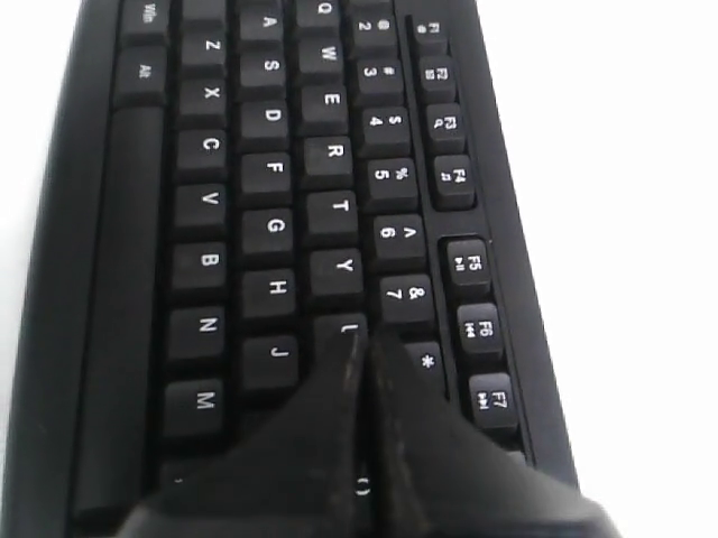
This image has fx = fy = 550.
Would the key at x=140, y=77 be cut away before the middle if you cropped the photo bit by bit from its right side?
Answer: no
From the point of view of a person staring straight into this camera, is the key at x=140, y=77 toward their left or right?
Answer: right
